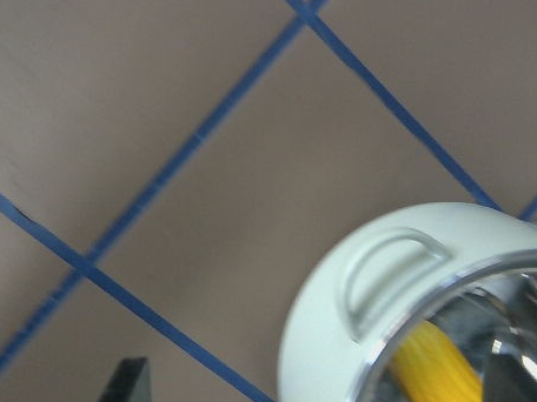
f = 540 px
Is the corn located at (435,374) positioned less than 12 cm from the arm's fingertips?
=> No
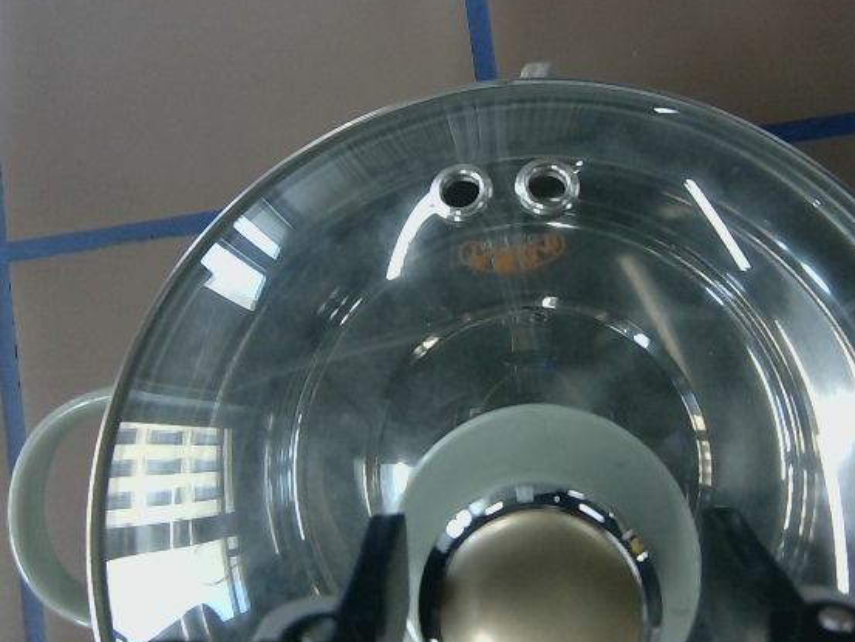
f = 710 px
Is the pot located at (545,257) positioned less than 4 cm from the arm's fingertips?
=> No
